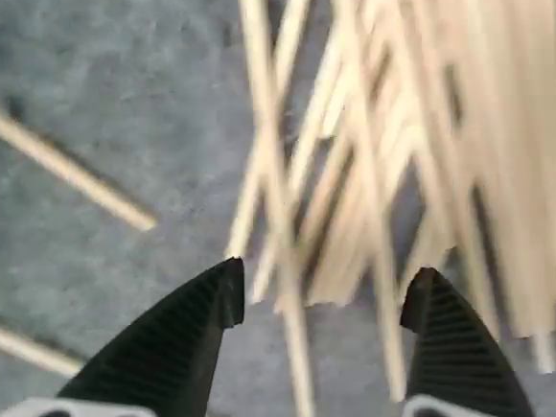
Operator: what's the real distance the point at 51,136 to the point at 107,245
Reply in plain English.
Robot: Straight-line distance, the point at 51,136 to the point at 107,245: 42 millimeters.
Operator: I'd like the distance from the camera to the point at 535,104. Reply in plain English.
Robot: The depth at the point at 535,104 is 128 millimeters.
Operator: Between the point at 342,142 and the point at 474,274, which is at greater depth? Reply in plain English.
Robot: Looking at the point at 342,142 and the point at 474,274, the one further back is the point at 474,274.
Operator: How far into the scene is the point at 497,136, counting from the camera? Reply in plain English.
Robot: In camera coordinates, the point at 497,136 has a depth of 133 millimeters.
